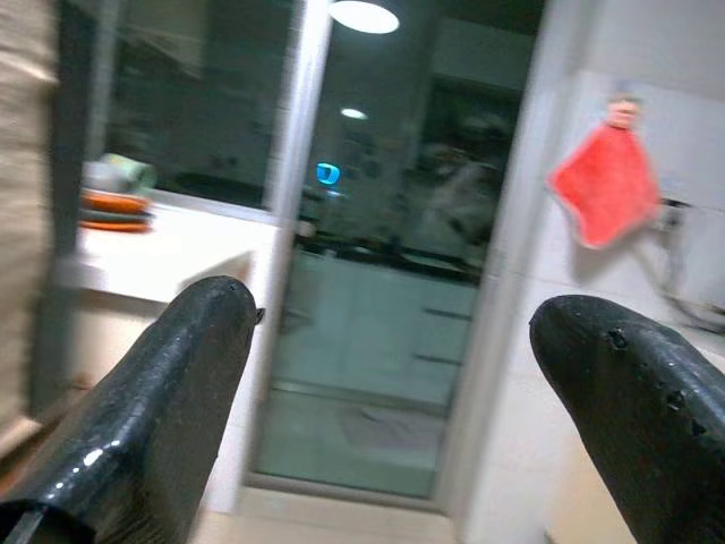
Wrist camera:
For the log: distance between pixel (297, 65) and pixel (587, 195)? (in inches) A rough figure will do. Answer in JSON. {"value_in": 28}
Not the pixel distance, the real one: how far is pixel (587, 230) from pixel (111, 306)? (in inches) A rough figure will do. Answer in JSON. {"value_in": 35}
What's the distance from my viewpoint to pixel (28, 427)? (in inches) A rough figure will do. Answer in JSON. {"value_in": 17}
Next: pixel (587, 230) or pixel (57, 101), which is closer to the camera? Answer in JSON. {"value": "pixel (57, 101)"}
What distance separates pixel (57, 101) from pixel (28, 427)? (in inches) A rough figure will do. Answer in JSON. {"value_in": 12}
what depth is pixel (297, 65) at
(in inches) A rough figure will do. Answer in JSON. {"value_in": 41}
